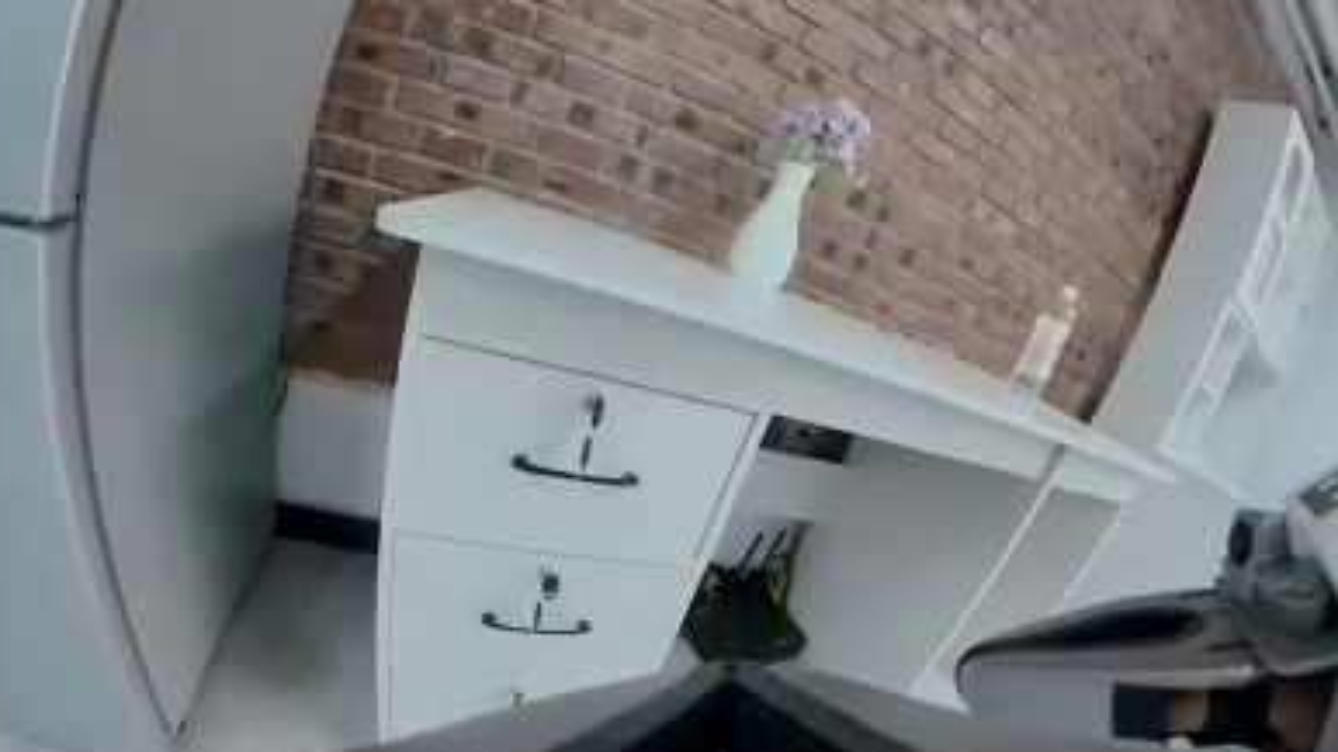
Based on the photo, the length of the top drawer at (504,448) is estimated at 306 mm.
